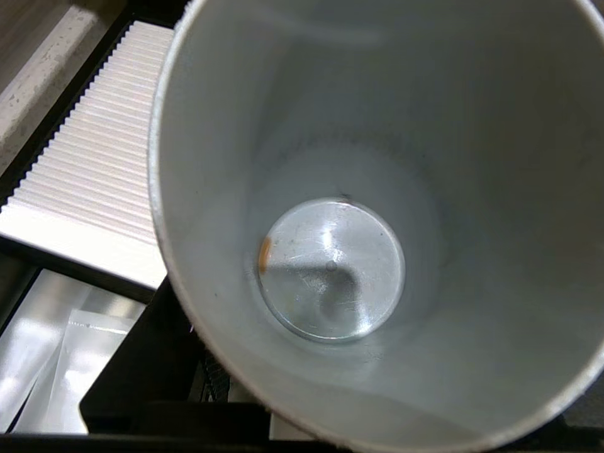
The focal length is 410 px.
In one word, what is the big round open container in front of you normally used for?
Drinking
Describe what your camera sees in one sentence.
You are looking down into an empty grey cup with a small orange-brown mark at its bottom, with a white ridged surface and some shiny silvery material to its left.
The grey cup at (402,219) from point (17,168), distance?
Approximately 20.8 cm
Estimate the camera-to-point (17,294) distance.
Approximately 22.7 cm
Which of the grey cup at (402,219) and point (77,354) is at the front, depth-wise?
The grey cup at (402,219)
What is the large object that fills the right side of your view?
A grey cup
